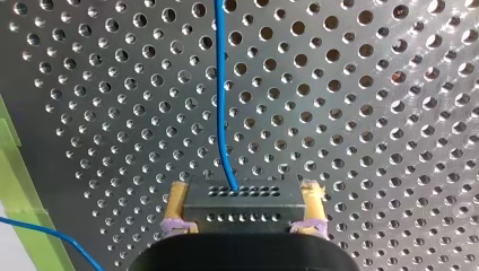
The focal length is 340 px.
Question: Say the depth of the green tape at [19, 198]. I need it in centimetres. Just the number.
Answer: 30.4

